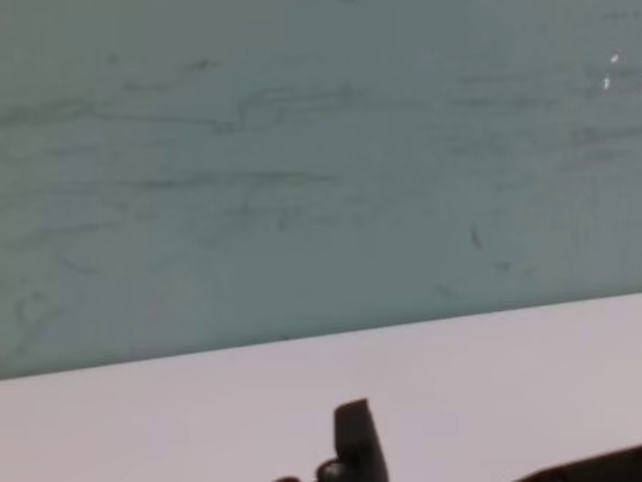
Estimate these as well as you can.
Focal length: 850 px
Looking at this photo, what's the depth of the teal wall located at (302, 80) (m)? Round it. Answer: 0.46 metres
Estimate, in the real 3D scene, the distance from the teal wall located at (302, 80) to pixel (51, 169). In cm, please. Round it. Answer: 14 centimetres
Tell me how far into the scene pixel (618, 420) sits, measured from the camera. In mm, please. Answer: 380 millimetres
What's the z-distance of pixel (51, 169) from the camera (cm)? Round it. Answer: 46 centimetres
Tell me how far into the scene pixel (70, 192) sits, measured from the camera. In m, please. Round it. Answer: 0.46 metres
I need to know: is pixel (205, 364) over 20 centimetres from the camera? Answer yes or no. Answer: Yes
